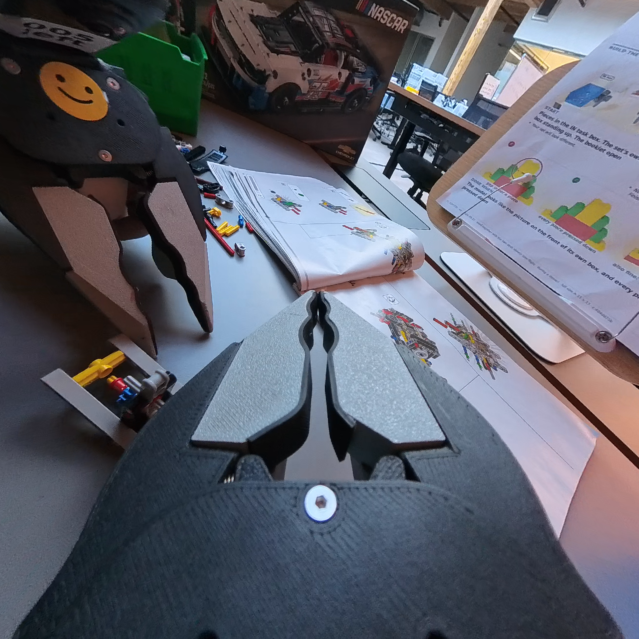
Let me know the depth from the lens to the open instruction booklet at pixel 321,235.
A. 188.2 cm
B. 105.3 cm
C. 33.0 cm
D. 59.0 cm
C. 33.0 cm
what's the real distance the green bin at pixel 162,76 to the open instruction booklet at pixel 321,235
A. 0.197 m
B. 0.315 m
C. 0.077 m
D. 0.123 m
B. 0.315 m
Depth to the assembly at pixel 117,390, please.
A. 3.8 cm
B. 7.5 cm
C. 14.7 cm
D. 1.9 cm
C. 14.7 cm
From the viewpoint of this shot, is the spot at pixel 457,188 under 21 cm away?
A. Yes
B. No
B. No
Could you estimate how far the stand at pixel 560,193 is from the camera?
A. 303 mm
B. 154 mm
A. 303 mm
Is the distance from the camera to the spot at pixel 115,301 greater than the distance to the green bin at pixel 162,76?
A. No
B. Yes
A. No
